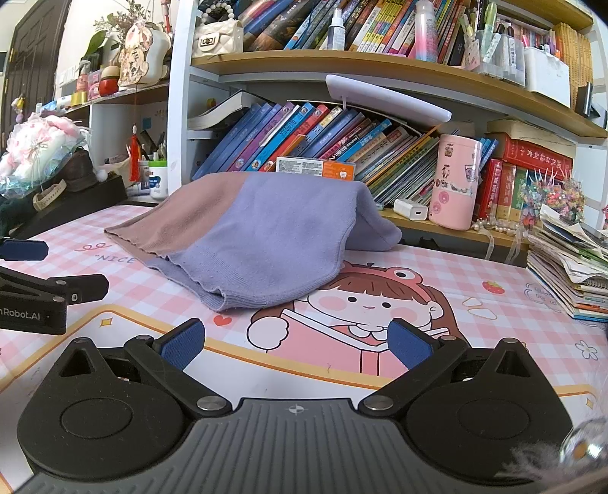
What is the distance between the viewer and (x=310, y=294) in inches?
11.64

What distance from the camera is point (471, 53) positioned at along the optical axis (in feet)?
1.127

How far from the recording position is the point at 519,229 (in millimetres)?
415

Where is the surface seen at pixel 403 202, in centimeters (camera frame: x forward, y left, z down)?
(48.0, -19.6, -9.1)

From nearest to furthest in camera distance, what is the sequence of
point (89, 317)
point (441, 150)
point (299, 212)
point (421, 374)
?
point (421, 374) < point (89, 317) < point (299, 212) < point (441, 150)

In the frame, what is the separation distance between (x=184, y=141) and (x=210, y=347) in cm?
46.6

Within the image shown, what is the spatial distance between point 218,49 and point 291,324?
532mm

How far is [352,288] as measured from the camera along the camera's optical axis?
31.4 cm

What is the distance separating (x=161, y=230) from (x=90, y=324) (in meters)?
0.217

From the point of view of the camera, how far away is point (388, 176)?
51.4 cm

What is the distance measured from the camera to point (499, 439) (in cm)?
3.4

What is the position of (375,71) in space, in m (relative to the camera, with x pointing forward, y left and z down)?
(0.446, -0.154, -0.346)

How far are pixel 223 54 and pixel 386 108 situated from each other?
33.4 centimetres

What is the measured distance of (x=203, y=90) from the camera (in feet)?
1.861

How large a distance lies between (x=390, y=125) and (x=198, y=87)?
0.429 m

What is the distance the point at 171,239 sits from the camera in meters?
0.384

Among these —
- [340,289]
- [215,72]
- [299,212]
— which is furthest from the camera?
[215,72]

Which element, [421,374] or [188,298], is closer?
[421,374]

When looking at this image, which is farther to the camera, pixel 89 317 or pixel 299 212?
pixel 299 212

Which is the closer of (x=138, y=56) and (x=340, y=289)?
(x=340, y=289)

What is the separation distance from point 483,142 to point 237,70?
1.796 ft

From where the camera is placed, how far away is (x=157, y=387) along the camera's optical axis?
0.061 meters

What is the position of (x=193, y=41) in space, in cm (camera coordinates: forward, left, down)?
(44.4, 21.2, -44.2)
